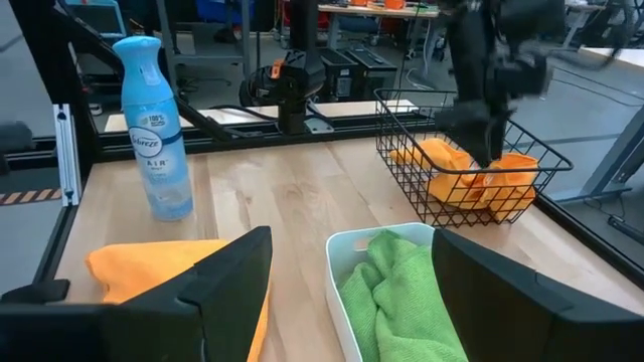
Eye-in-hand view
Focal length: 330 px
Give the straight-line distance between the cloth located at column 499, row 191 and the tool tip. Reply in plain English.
From the fingertips, the distance to the cloth located at column 499, row 191 comes to 41.8 cm.
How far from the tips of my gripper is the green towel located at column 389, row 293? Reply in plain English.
Distance from the claw tips to the green towel is estimated at 23.2 cm.
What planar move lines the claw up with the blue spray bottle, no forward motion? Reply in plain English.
Along its own axes, the gripper should go toward the blue spray bottle by 20.4 cm left and 1.1 cm up.
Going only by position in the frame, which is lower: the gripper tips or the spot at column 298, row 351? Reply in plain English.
The spot at column 298, row 351 is lower in the frame.
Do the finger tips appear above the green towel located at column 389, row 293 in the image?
Yep.
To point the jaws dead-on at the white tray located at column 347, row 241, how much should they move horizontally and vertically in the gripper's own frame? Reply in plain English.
To center the white tray located at column 347, row 241 on the tool axis, the gripper moves 1.6 cm right and 13.5 cm down.
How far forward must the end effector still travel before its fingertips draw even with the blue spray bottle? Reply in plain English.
In the gripper's forward direction, the gap from the tips to the blue spray bottle measures 26.8 cm.
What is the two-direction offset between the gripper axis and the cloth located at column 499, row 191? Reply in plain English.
The sideways and vertical offset from the gripper's axis to the cloth located at column 499, row 191 is 23.5 cm right and 11.6 cm down.
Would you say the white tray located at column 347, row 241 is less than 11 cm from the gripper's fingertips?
nope
